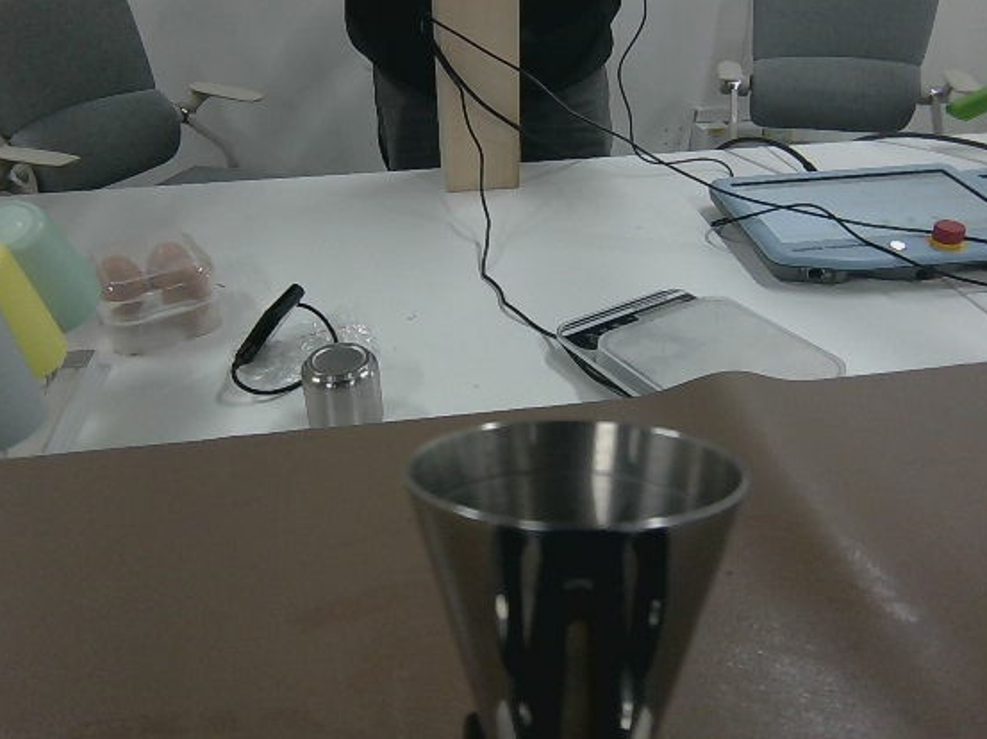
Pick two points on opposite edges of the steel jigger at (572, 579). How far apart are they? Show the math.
True size: about 6.9 cm
Endpoints: (438, 579), (714, 579)
Size in pixels = 714 - 438 = 276 px
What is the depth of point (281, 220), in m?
0.976
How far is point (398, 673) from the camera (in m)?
0.323
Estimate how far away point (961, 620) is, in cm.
34.2
